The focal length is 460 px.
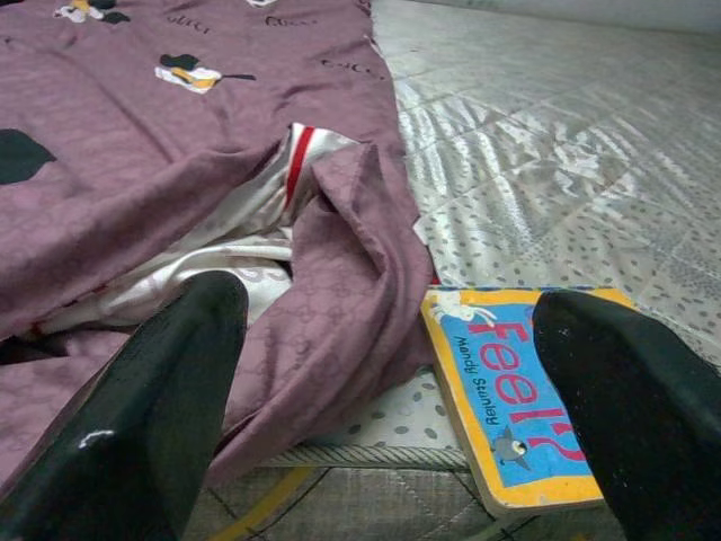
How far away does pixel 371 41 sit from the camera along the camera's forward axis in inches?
31.39

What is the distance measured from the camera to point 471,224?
17.64 inches

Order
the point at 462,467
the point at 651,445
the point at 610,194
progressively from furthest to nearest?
the point at 610,194
the point at 462,467
the point at 651,445

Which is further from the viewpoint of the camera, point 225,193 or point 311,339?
point 225,193

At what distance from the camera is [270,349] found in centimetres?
21.6

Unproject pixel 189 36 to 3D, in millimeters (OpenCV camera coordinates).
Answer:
(-278, -372, 730)

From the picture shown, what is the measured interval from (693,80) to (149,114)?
1.088 meters

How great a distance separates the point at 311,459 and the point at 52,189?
0.300 m

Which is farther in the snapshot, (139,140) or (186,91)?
(186,91)

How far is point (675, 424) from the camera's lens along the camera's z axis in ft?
0.195

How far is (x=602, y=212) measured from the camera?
1.634 ft

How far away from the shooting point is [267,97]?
57.6 cm

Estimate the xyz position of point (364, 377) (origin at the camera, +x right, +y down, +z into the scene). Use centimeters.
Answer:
(0.0, 5.5, 23.5)

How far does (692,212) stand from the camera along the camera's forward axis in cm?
52.3

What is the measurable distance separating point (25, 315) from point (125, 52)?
0.549 meters

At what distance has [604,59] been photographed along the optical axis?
40.83 inches

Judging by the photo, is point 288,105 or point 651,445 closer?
point 651,445

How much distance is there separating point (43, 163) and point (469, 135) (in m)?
0.482

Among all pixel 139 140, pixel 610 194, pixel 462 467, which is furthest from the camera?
pixel 610 194

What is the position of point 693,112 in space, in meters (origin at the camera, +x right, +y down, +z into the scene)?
(0.592, -0.281, 0.818)

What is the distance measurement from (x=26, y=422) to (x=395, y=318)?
0.182 metres

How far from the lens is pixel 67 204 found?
252mm

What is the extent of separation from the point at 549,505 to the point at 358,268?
0.158 metres
